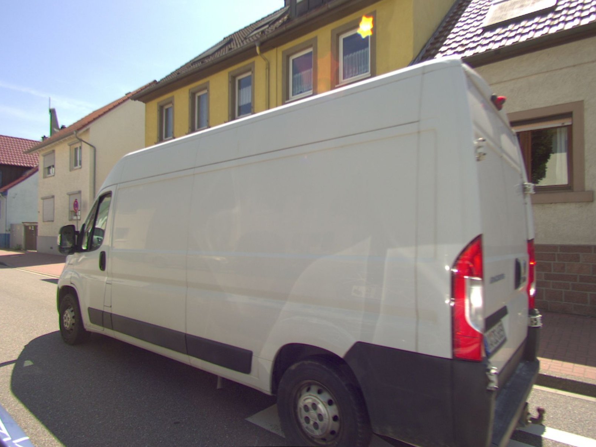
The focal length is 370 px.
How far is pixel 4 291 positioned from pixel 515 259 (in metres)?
11.6

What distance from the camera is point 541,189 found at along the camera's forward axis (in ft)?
5.42

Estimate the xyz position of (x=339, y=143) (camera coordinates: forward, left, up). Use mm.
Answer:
(2331, -260, 484)

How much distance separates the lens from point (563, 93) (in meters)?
1.64

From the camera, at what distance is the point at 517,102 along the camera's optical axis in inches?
68.3

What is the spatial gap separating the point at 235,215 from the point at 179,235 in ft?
2.25

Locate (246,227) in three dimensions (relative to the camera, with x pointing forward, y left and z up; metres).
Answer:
(2.76, 0.39, -0.03)

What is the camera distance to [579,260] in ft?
5.02

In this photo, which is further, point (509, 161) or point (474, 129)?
point (474, 129)

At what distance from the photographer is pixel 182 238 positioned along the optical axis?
127 inches

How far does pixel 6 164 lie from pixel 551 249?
3939 centimetres

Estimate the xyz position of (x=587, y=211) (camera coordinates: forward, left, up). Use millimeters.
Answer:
(1547, -1173, 49)

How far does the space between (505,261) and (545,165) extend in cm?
44

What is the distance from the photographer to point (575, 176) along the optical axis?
5.22 feet

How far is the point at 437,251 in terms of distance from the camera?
1.89 m

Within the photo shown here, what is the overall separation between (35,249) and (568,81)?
95.3ft

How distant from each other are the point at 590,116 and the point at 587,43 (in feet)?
1.08

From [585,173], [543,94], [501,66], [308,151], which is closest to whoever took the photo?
[585,173]

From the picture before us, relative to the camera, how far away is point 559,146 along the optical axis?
5.34 feet

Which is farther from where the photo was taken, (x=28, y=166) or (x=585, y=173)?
(x=28, y=166)

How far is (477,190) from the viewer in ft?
5.96

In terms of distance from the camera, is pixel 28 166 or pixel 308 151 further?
pixel 28 166

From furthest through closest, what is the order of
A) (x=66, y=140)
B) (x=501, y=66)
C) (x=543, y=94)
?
(x=66, y=140) > (x=501, y=66) > (x=543, y=94)
